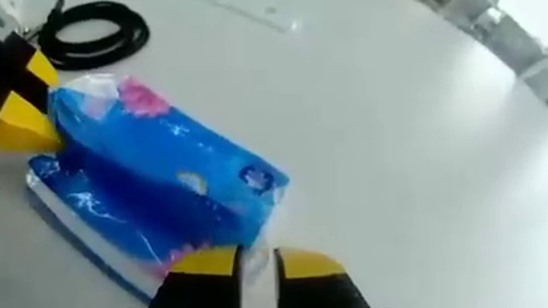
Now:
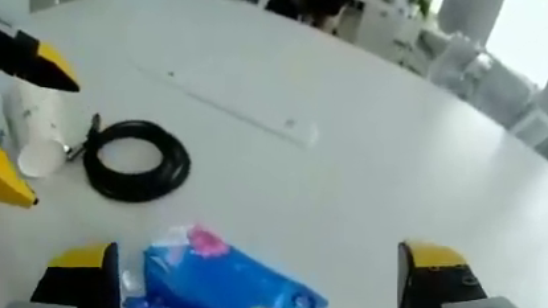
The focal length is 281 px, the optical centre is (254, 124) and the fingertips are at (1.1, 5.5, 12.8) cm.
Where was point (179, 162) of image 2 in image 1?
[136, 32]
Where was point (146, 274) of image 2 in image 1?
[57, 126]
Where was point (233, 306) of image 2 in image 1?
[160, 169]
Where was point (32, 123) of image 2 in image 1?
out of view
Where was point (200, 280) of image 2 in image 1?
[124, 138]
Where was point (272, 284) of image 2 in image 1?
[217, 153]
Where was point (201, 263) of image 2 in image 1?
[130, 121]
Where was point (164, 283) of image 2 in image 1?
[76, 137]
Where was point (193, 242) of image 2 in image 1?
[124, 97]
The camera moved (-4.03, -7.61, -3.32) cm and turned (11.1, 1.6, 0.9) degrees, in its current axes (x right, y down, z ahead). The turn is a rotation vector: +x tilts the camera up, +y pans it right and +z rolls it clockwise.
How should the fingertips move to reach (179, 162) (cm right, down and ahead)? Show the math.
In image 1: (136, 32)
Lens distortion: too large to triangulate
Estimated depth ≈ 27.9 cm
Right of the camera ≈ -7.8 cm
Down from the camera ≈ 3.9 cm
From the fingertips = (right, down, depth) − fingertips = (-7.8, 3.9, 27.9) − (1.1, 5.5, 12.8) = (-8.9, -1.6, 15.1) cm
Between the fingers? no
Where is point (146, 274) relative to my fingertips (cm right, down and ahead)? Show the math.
In image 1: (57, 126)
Lens distortion: too large to triangulate
Estimated depth ≈ 15.8 cm
Right of the camera ≈ -7.3 cm
Down from the camera ≈ 10.0 cm
From the fingertips = (right, down, depth) − fingertips = (-7.3, 10.0, 15.8) − (1.1, 5.5, 12.8) = (-8.4, 4.5, 3.0) cm
Between the fingers? no
